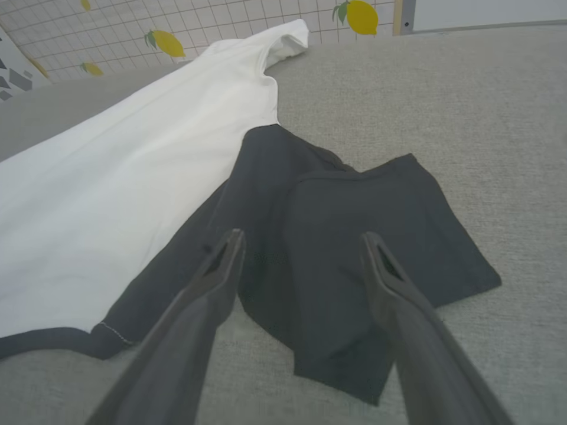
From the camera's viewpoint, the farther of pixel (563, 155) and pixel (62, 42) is pixel (62, 42).
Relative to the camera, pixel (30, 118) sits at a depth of 40.4 cm.
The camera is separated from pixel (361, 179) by 20.3 cm.
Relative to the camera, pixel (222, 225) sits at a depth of 19.4 cm.
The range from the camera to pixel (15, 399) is 19.1 cm.
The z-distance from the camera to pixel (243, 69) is 32.1 cm.
